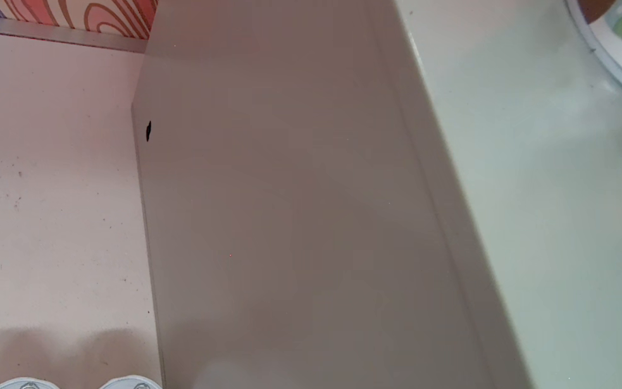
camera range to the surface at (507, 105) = 153 mm
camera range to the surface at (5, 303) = 325 mm
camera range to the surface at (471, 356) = 119 mm
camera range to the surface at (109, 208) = 414 mm
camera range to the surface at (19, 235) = 354 mm
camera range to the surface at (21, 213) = 363 mm
